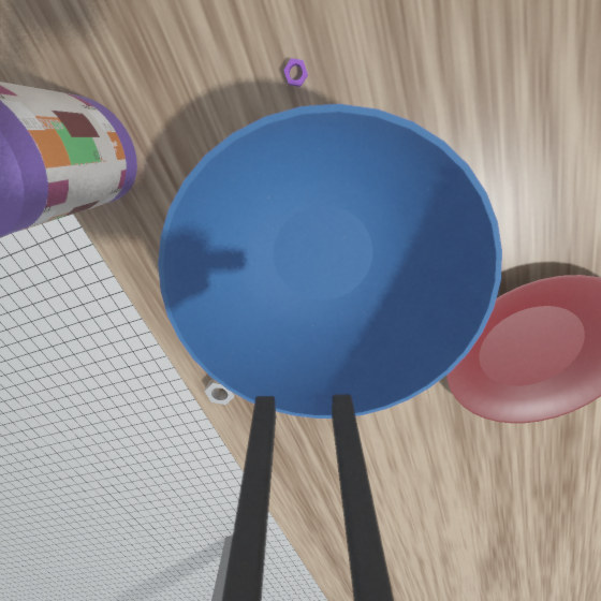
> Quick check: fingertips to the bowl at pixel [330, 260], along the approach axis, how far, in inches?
5.2
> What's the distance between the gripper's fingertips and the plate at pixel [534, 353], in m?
0.252
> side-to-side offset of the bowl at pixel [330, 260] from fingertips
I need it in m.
0.023 to the right
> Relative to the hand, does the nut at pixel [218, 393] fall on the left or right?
left
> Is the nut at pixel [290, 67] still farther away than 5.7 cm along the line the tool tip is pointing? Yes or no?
Yes.
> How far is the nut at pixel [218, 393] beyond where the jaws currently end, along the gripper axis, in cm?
13.7
